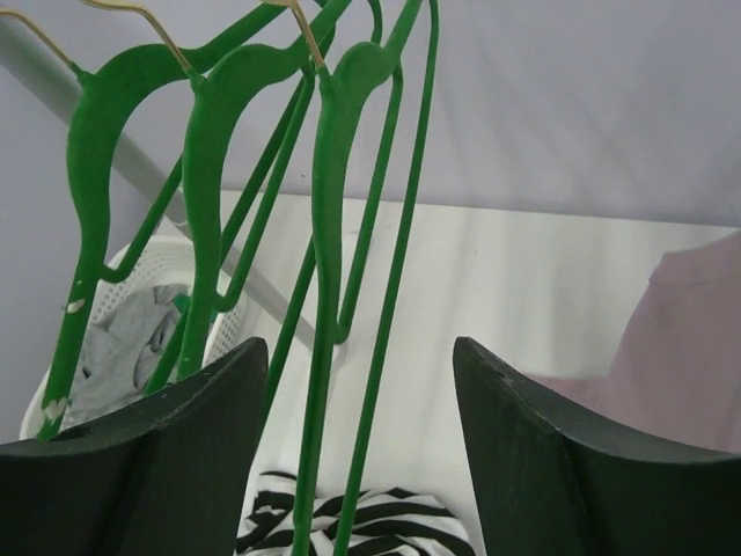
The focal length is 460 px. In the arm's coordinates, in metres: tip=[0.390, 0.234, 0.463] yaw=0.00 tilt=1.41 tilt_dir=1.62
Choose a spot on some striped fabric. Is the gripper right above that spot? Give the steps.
Striped fabric: at (400, 521)
Going straight down, the gripper lands at: (455, 487)
Error right in the picture: about -0.060 m
Error up in the picture: about -0.036 m
Picture right, in the arm's axes = (cos(yaw), sin(yaw)) = (cos(0.00), sin(0.00)) = (1.000, 0.000)
Picture up, in the arm's axes = (-sin(yaw), cos(yaw)) = (0.000, 1.000)
Move = error right * picture right + error up * picture up = -0.060 * (1.000, 0.000) + (-0.036) * (0.000, 1.000) = (-0.060, -0.036) m
Target = tip + move = (0.390, 0.234) + (-0.060, -0.036) = (0.330, 0.198) m
Length of the move = sqrt((-0.060)^2 + (-0.036)^2) = 0.070 m
Lined up (within 0.02 m)? 0.070 >= 0.02, so no
